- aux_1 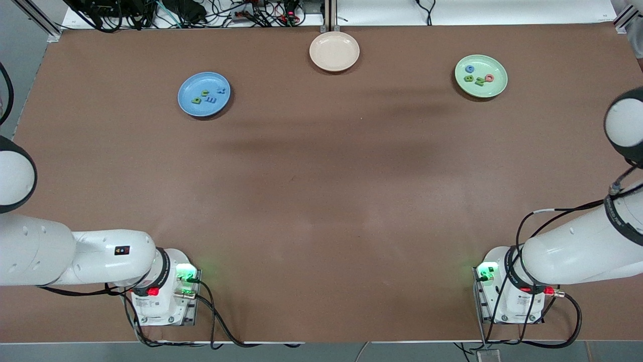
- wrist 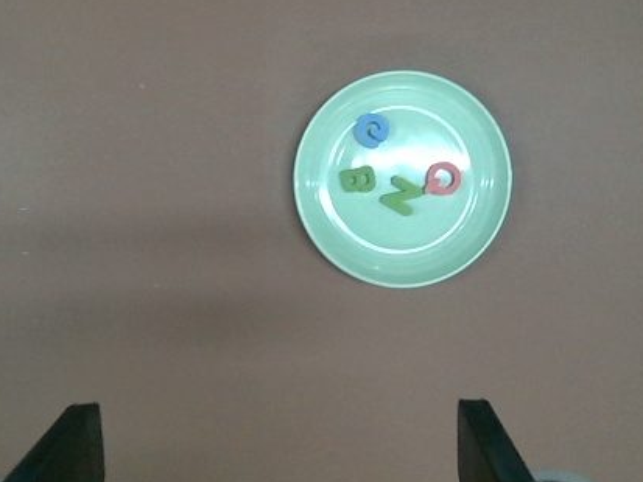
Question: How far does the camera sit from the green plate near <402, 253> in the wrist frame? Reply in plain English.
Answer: Maybe 56.9 cm.

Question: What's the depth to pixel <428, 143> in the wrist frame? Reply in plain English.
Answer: Somewhere near 56.2 cm.

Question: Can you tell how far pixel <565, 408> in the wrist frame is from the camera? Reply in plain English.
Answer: About 58.9 cm from the camera.

